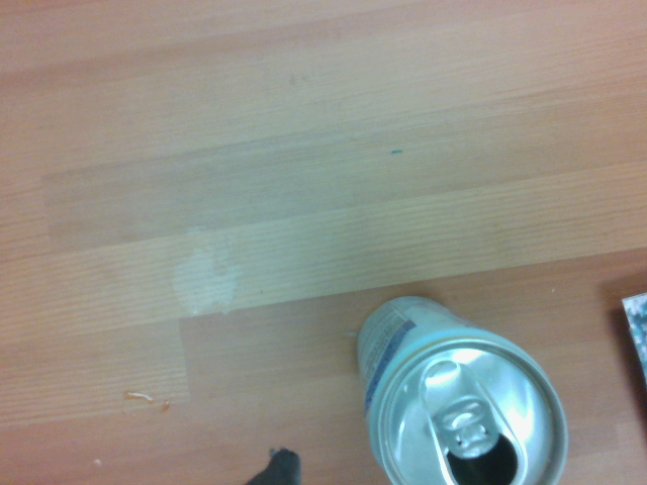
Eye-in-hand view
[request] How much distance separates the camera from the spot at pixel x=390, y=418? Give it in centimeters.
[reply] 17.6 cm
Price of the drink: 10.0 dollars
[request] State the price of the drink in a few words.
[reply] 10.0 dollars
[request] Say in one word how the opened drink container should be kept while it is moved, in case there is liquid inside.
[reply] Upright
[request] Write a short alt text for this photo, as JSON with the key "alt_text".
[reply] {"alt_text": "An opened metal drink can on a wooden surface, seen from above"}
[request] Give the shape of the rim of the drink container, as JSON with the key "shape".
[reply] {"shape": "circular"}
[request] Is the can @ x=461, y=408 nearer the camera than the spot at pixel x=287, y=374, or is it the reverse?
[reply] The can @ x=461, y=408
